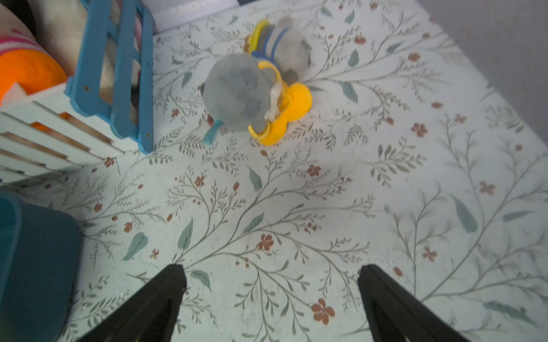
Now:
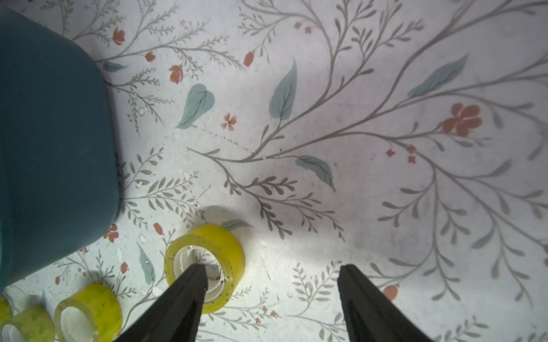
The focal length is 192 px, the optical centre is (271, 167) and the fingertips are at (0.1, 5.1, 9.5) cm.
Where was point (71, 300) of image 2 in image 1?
out of view
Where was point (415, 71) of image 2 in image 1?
[244, 220]
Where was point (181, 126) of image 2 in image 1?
[125, 259]
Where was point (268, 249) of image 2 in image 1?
out of view
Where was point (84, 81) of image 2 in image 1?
[68, 238]
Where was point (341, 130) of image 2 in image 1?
[213, 253]
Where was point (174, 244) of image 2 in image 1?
out of view
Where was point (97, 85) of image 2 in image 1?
[75, 236]
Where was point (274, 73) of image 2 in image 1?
[181, 225]
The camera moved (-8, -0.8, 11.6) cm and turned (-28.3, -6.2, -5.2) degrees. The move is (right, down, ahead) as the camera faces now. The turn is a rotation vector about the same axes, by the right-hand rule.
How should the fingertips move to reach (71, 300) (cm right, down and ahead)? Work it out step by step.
Match in image 1: out of view, so can't triangulate
Depth by eye ≈ 14.9 cm
Right of the camera ≈ -15.6 cm
Down from the camera ≈ 9.7 cm
Offset = (right, down, depth) - fingertips = (-15.6, 9.7, 14.9) - (0.1, 5.1, 9.5) = (-15.7, 4.6, 5.4) cm
Between the fingers? no
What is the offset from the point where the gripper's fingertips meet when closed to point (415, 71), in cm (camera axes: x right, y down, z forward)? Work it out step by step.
Match in image 1: (244, 220)
Lens distortion: small
Corrected for the turn = (244, 220) rotated by (28.3, 6.2, 5.2) degrees = (265, 121)
Shift in x = 265 - 415 = -150 px
Pixels from centre = 265 - 271 = -6 px
Depth = (focal length × move right - pixels from centre × move ahead) / shift = (192 × (-8) - (-6) × 11.6) / (-150) = (-1536 - (-69.6)) / (-150) = -1466.4 / (-150) = 9.8 cm
Right of the camera ≈ 7.4 cm
Down from the camera ≈ -4.6 cm
Offset = (right, down, depth) - fingertips = (7.4, -4.6, 9.8) - (0.1, 5.1, 9.5) = (7.3, -9.7, 0.3) cm
Between the fingers? no
